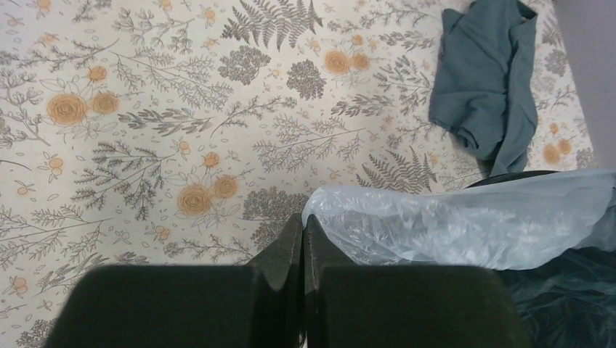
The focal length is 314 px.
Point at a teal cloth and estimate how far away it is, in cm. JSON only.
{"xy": [486, 87], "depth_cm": 49.6}
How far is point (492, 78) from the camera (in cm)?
50.4
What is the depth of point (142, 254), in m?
0.36
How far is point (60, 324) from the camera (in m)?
0.03
